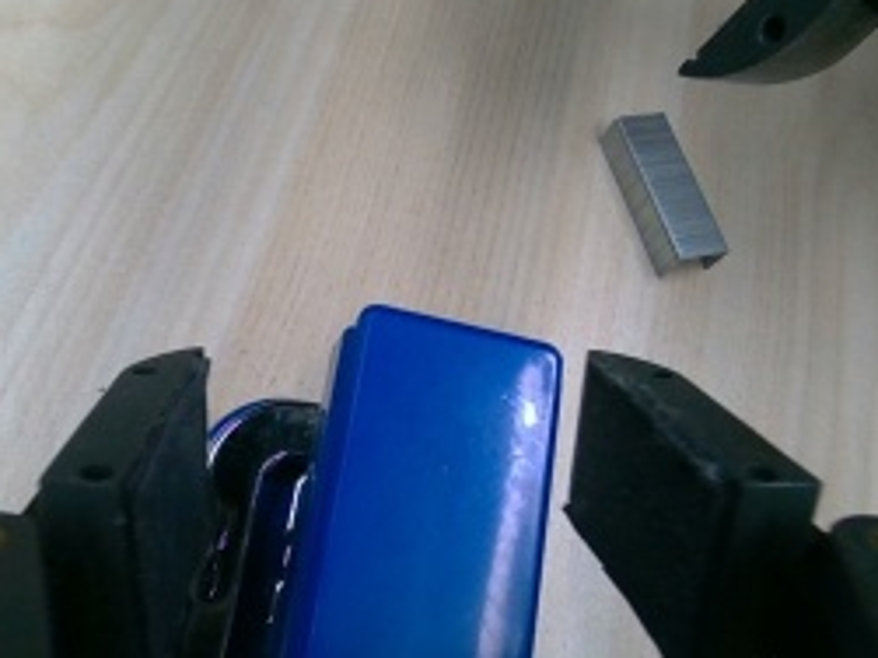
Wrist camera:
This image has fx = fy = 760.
Operator: Looking at this photo, what's the depth of the staple strip at column 662, row 190? Tell me briefly.
Robot: Approximately 159 mm.
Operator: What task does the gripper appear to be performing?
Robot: Grasping a blue object
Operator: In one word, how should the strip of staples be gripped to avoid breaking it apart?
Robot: Gently
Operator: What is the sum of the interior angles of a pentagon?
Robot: 540 degrees
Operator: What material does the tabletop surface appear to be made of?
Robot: Light-coloured wood
